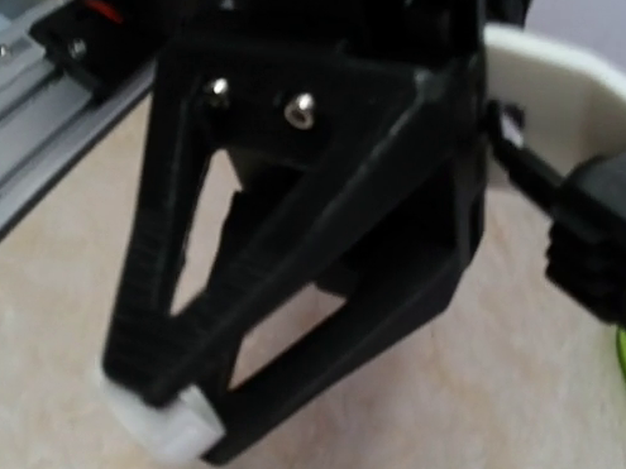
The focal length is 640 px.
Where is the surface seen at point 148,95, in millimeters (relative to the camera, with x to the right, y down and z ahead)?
(-109, -92, 415)

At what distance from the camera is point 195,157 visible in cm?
13.7

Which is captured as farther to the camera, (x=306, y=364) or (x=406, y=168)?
(x=306, y=364)

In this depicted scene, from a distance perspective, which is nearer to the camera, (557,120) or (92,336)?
(557,120)

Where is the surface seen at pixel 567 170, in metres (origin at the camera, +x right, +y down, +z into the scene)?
(0.062, -0.016, 0.152)

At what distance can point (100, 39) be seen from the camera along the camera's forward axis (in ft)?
1.30

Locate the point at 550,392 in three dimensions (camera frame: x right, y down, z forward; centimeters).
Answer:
(19.1, 12.7, 49.7)

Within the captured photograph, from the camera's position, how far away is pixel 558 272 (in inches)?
5.57

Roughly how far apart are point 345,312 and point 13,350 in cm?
18.6

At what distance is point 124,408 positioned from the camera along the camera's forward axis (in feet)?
0.38

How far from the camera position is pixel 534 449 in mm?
447

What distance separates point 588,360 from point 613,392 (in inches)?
1.55

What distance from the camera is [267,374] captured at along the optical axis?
5.82 inches

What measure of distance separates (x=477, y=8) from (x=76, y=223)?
0.842ft

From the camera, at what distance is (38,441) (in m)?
0.26

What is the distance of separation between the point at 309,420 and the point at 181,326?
249mm

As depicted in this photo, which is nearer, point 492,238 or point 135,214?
point 135,214

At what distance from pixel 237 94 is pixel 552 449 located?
428mm

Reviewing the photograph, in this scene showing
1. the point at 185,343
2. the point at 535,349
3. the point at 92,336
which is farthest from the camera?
the point at 535,349

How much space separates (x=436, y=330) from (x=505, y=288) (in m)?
0.12

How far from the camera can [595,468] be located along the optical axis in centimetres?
47.9

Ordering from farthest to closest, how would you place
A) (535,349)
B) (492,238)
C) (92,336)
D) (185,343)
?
(492,238)
(535,349)
(92,336)
(185,343)

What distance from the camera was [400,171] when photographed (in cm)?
12.2
